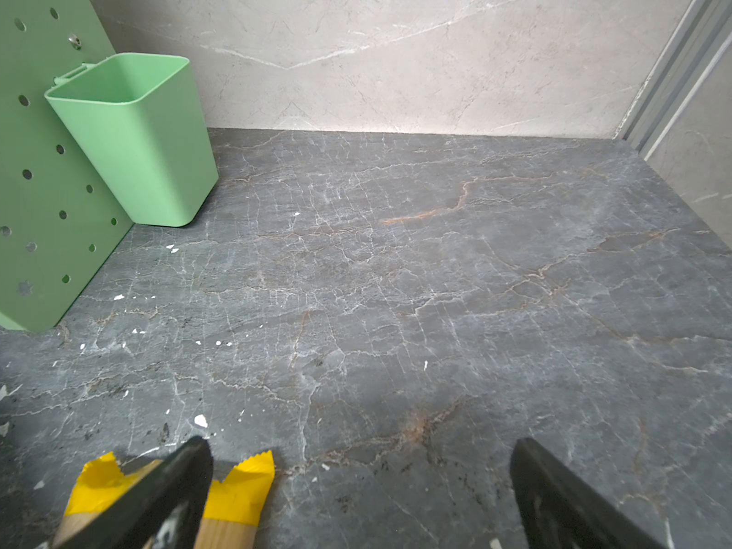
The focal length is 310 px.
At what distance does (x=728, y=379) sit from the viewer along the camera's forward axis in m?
0.188

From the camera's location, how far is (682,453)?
0.163 m

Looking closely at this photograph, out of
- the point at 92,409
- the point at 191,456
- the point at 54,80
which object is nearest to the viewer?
the point at 191,456

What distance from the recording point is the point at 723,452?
0.163 m

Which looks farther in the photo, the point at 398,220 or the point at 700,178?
the point at 700,178

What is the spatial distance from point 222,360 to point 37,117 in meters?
0.191

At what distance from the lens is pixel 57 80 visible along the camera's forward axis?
0.695 feet

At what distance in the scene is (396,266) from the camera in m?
0.246

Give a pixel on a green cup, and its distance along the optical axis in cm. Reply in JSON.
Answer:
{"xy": [137, 138], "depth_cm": 21.0}

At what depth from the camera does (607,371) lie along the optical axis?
0.626 ft

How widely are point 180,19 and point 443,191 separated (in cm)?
35.1

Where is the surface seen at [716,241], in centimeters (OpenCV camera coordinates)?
(30.3, -2.7, 26.5)

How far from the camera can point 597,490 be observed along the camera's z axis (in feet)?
0.499

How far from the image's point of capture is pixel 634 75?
14.56 inches

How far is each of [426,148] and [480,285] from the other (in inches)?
7.85

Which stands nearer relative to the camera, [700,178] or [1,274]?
[1,274]

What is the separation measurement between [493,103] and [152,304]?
0.428 meters

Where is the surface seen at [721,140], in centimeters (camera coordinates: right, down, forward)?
(37.9, -13.3, 32.8)
